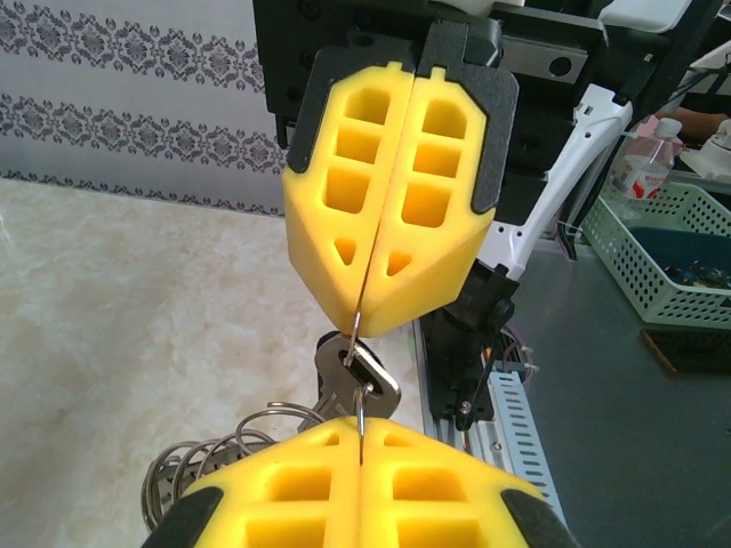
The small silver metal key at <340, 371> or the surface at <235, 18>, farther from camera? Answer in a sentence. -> Between the small silver metal key at <340, 371> and the surface at <235, 18>, the object deeper in the scene is the surface at <235, 18>.
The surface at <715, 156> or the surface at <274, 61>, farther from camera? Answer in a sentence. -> Between the surface at <715, 156> and the surface at <274, 61>, the object deeper in the scene is the surface at <715, 156>.
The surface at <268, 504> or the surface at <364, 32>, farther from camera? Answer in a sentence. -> Between the surface at <268, 504> and the surface at <364, 32>, the object deeper in the scene is the surface at <364, 32>.
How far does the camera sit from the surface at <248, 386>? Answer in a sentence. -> In this image, the depth of the surface at <248, 386> is roughly 484 millimetres.
